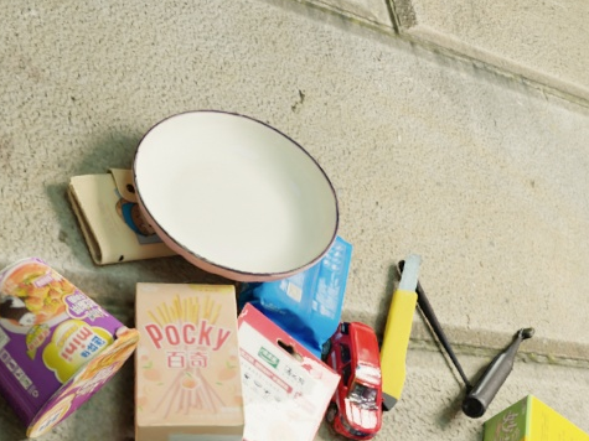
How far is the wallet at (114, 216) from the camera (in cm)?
100.3
